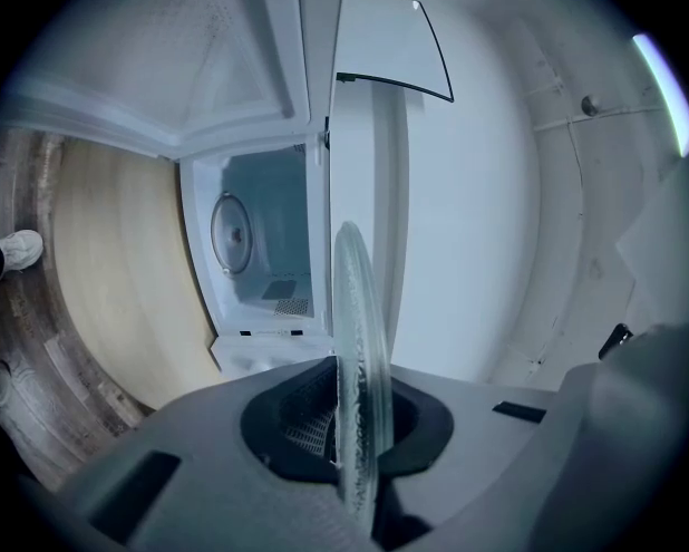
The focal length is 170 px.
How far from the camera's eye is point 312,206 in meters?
0.223

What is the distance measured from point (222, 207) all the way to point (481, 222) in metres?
1.425

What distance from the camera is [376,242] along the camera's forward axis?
1.041m

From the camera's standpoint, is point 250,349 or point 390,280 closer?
point 250,349

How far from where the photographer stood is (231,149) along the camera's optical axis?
17.4 cm

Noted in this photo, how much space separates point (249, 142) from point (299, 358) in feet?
1.148

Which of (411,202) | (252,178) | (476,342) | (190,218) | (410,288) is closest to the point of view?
(190,218)

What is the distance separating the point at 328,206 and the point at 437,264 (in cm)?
100.1

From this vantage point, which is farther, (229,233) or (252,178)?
(252,178)

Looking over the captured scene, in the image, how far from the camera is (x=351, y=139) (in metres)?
0.847

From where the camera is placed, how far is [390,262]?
1.090m

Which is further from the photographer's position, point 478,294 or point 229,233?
point 478,294

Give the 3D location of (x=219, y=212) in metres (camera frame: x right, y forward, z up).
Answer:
(-0.247, 0.273, 0.126)

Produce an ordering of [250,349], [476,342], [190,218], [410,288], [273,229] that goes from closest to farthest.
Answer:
[190,218] → [250,349] → [273,229] → [410,288] → [476,342]

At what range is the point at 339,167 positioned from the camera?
0.887 m

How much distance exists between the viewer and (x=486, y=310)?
1.227 metres

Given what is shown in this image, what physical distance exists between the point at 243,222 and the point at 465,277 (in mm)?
1342

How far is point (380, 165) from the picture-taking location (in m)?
0.916

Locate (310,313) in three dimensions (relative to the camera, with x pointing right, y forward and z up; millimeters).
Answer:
(-63, 304, -71)

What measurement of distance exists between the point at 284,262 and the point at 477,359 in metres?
2.101

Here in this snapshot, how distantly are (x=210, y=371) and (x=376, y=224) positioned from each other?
3.372 feet

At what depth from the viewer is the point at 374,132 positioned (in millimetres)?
848

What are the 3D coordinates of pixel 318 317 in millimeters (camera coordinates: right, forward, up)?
(-47, 292, -74)
